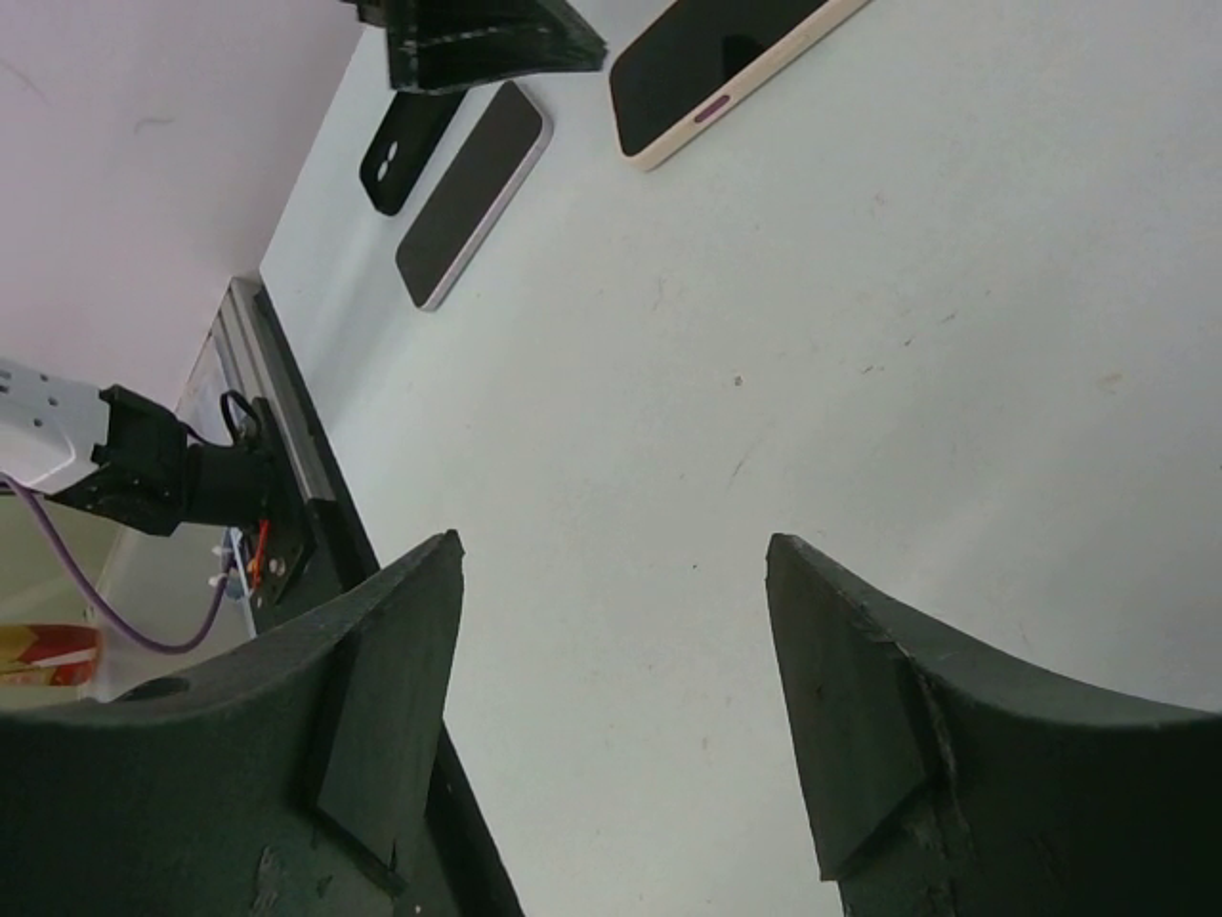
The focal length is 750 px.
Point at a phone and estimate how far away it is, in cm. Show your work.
Position in the image: (510, 134)
Edges: (409, 292), (532, 103)
Span in pixels = sqrt((532 - 409)^2 + (292 - 103)^2) = 225 px
Real span: about 14.5 cm
Depth = focal length * real span / span in pixels = 750 * 14.5 / 225 = 48.3 cm
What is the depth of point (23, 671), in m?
0.851
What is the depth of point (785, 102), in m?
0.319
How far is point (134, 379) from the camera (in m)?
0.805
